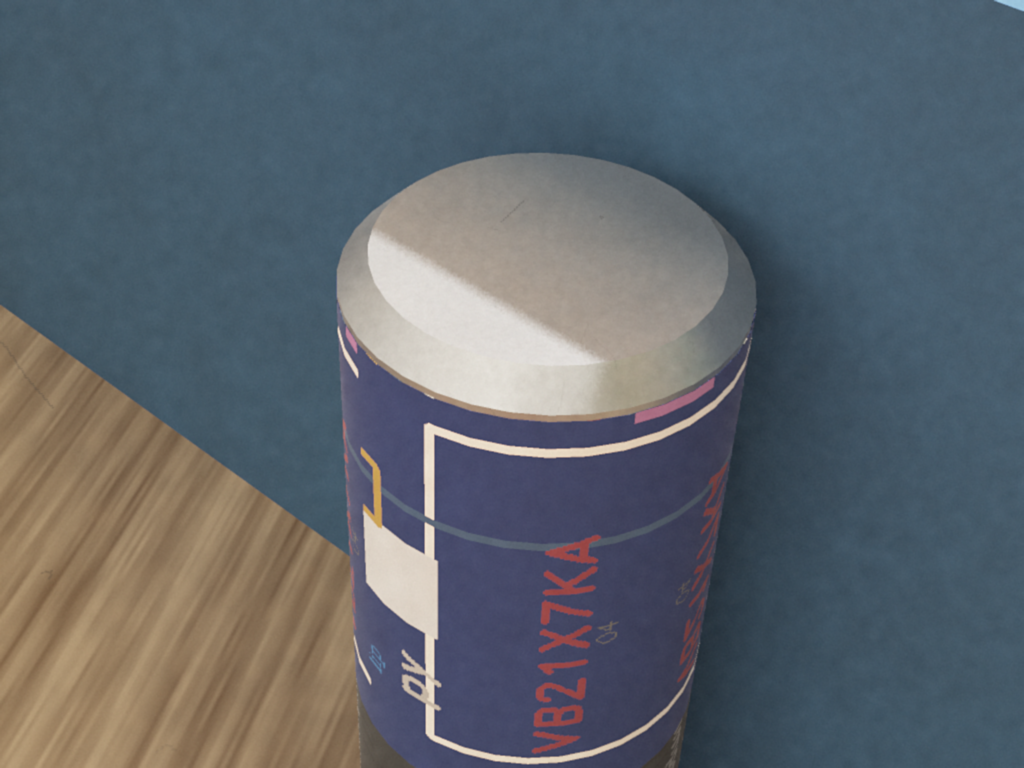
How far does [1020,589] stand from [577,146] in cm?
8.8

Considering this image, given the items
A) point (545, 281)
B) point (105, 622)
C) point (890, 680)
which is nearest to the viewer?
point (545, 281)

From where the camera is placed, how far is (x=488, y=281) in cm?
18.9

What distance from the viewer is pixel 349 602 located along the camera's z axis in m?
0.326

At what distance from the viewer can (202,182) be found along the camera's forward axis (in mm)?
302

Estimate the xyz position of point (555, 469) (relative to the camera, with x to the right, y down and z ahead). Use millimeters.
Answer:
(5, 10, 182)

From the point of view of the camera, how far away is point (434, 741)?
8.75 inches

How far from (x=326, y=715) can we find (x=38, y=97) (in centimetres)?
14.4

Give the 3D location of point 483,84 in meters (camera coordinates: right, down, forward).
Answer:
(-0.004, -0.045, 0.234)

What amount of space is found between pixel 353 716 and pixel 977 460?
146mm

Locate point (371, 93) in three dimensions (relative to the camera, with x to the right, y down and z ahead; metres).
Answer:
(-0.023, -0.047, 0.253)

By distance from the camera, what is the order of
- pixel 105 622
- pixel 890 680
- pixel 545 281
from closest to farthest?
pixel 545 281
pixel 890 680
pixel 105 622

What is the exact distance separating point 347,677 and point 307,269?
0.270ft

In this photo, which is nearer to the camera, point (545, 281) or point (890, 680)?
point (545, 281)

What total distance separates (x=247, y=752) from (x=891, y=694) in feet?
0.410

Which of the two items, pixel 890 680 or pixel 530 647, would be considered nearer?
pixel 530 647

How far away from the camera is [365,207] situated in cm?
27.0

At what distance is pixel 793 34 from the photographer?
0.628 ft

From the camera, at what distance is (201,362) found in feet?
1.110

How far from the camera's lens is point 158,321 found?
1.125 ft

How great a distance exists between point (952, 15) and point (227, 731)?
195mm

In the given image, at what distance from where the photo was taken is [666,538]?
0.649 ft
